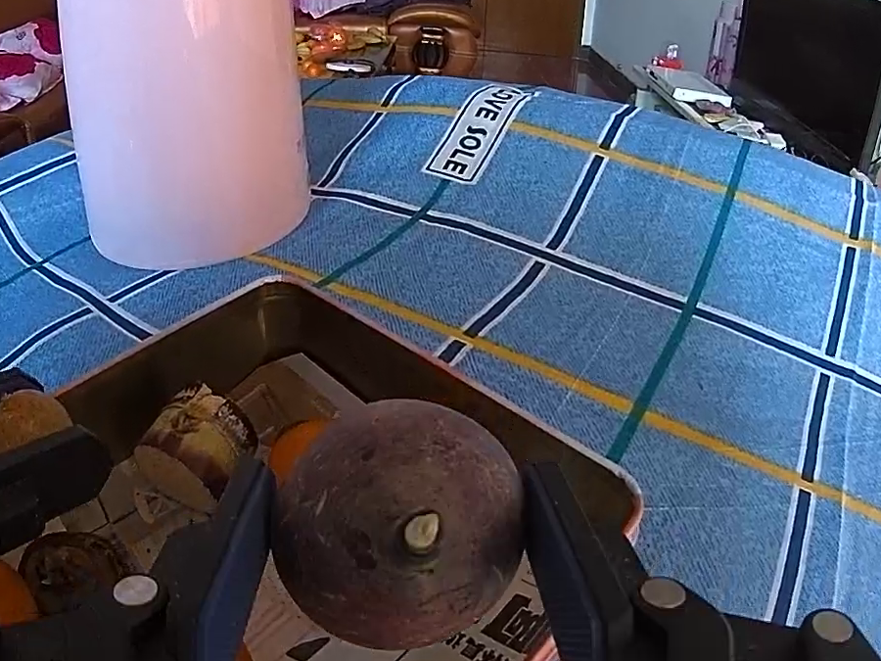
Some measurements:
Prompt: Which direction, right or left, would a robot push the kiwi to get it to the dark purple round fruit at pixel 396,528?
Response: right

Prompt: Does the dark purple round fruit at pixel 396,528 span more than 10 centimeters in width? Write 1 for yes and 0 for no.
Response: 0

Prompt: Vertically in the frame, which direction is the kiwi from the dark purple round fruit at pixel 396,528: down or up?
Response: up

